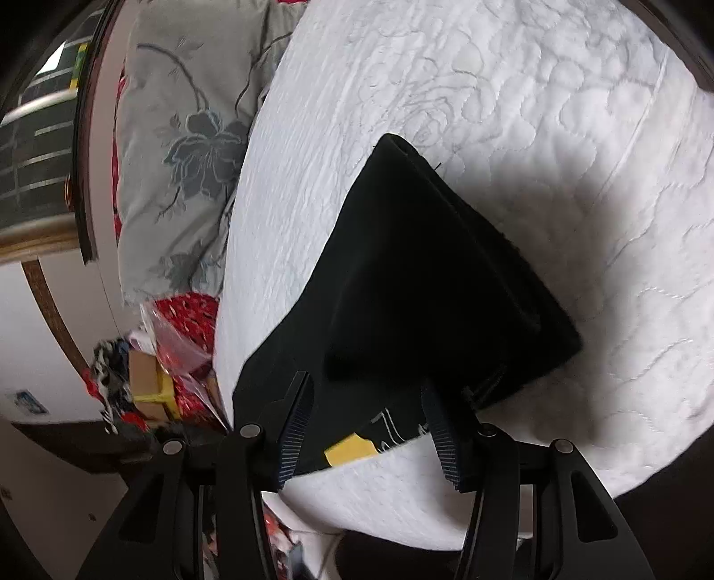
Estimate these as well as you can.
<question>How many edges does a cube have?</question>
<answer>Twelve edges</answer>
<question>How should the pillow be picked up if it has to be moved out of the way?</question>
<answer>Grip a good handful of it near an edge or corner and lift gently, so the cover isn't pulled or snagged.</answer>
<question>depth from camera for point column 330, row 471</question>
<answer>approx. 230 millimeters</answer>
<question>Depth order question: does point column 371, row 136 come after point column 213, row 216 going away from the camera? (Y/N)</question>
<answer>N</answer>
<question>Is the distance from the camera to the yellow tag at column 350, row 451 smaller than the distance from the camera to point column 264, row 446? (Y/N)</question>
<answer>N</answer>
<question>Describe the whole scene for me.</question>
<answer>A black two-fingered gripper is reaching over a white quilted surface, where a folded dark cloth with a yellow patch and pale markings lies. A grey pillow with a flower design is at the upper left, with a pile of mixed items, some of them red, below it. A window with bars is at the far left edge.</answer>
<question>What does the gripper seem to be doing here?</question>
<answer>It seems to be folding or arranging a piece of black fabric.</answer>
